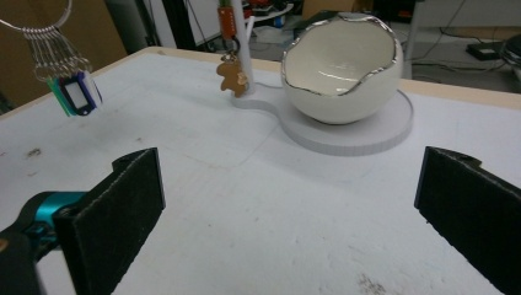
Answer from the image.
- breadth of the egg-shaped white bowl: 12.2 cm
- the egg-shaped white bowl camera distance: 34.4 cm
